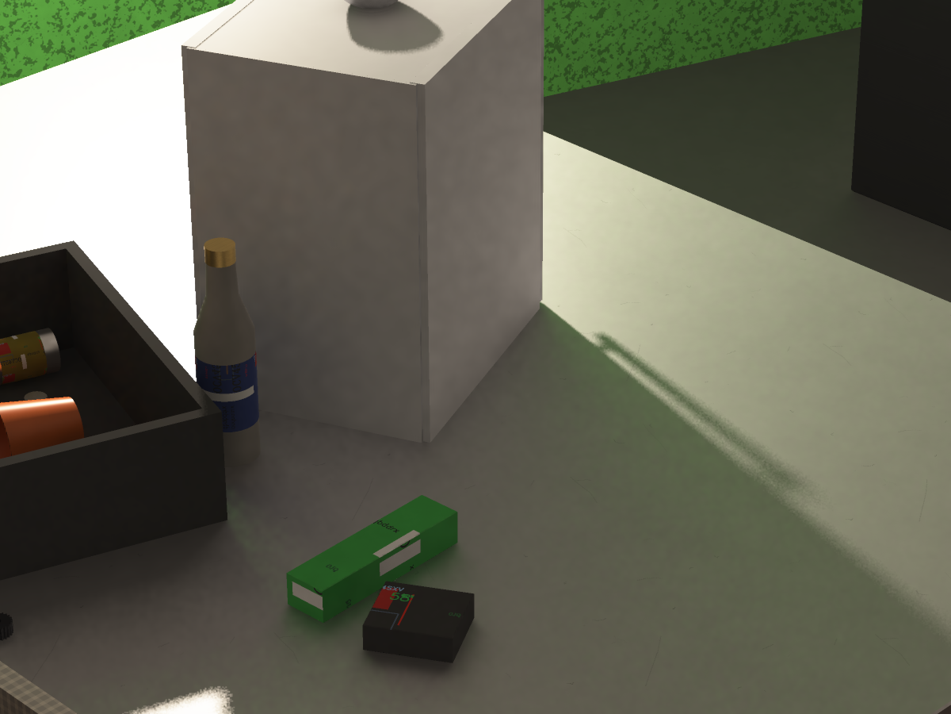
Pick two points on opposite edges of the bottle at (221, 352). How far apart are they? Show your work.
True size ≈ 5.9 cm
Edges: (194, 354), (255, 351)
Size in the image = sqrt((255 - 194)^2 + (354 - 351)^2) = 61 px
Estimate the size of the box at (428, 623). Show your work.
True size ≈ 9.0 cm
Edges: (368, 614), (468, 629)
Size in the image = sqrt((468 - 368)^2 + (629 - 614)^2) = 101 px
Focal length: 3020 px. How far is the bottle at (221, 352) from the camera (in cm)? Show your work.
Distance = focal length * true size / size in the image = 3020 * 5.9 / 61 = 292.1 cm
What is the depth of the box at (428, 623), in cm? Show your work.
Distance = focal length * true size / size in the image = 3020 * 9.0 / 101 = 269.1 cm
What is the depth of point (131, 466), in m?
2.819
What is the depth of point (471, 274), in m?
3.047
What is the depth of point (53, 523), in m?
2.807
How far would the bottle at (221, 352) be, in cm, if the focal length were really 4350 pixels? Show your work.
Distance = focal length * true size / size in the image = 4350 * 5.9 / 61 = 420.7 cm
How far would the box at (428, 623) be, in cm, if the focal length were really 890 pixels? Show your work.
Distance = focal length * true size / size in the image = 890 * 9.0 / 101 = 79.3 cm
